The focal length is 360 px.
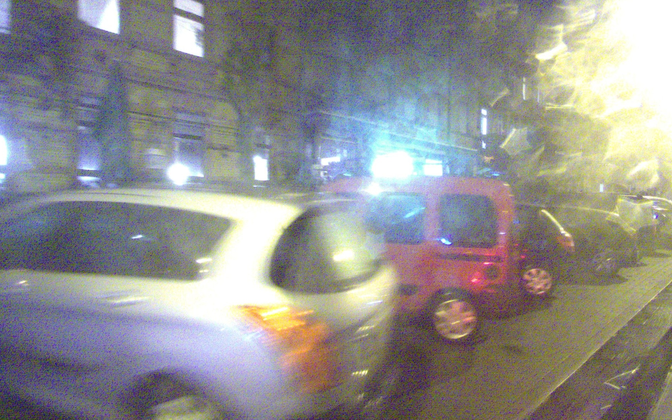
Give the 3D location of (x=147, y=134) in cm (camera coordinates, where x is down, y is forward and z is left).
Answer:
(-211, 1023, 548)

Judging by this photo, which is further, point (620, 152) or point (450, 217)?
point (620, 152)

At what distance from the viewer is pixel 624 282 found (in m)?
6.99

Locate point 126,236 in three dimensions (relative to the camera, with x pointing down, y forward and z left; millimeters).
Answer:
(144, 2031, 1209)

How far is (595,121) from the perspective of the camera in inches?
1488

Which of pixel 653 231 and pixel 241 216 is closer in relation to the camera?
pixel 241 216

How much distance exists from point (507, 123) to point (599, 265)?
19988mm

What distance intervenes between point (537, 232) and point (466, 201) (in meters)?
2.67

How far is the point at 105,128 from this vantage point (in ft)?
25.8

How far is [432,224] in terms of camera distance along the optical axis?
3.87 meters

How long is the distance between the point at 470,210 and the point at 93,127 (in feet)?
26.6

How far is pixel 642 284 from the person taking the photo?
22.6 ft

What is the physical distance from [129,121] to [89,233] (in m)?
7.28

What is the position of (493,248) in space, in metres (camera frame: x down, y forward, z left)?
(0.38, 3.72, -1.63)

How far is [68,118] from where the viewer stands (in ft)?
29.5

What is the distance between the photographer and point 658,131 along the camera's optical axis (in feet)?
133

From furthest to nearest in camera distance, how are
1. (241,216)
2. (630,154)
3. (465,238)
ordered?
(630,154), (465,238), (241,216)

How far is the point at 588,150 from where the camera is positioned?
37141mm

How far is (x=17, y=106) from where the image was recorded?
833cm

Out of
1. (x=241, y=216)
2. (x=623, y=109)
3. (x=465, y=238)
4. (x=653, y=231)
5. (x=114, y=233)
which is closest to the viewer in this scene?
(x=241, y=216)

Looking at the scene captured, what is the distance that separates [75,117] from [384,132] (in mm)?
11856

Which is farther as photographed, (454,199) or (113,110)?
(113,110)

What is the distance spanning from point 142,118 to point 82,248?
937 centimetres
